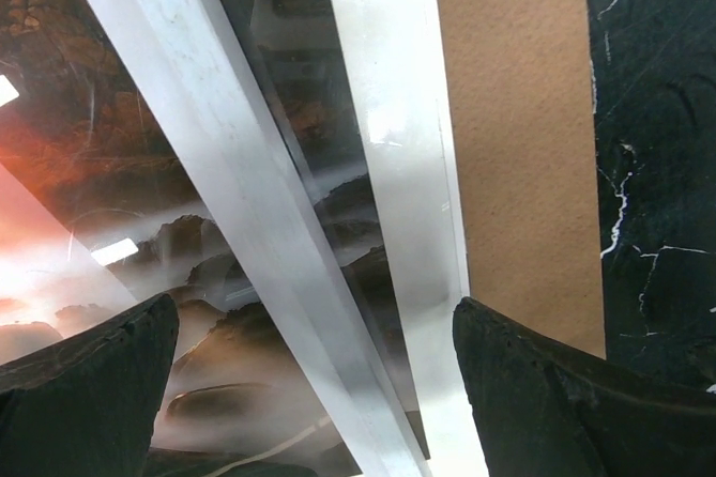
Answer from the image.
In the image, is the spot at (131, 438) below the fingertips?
yes
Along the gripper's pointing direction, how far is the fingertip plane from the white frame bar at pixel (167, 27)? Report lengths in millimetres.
approx. 26 millimetres
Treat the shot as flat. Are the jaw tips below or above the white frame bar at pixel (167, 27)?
below
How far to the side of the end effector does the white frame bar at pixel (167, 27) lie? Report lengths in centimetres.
3.3 centimetres left
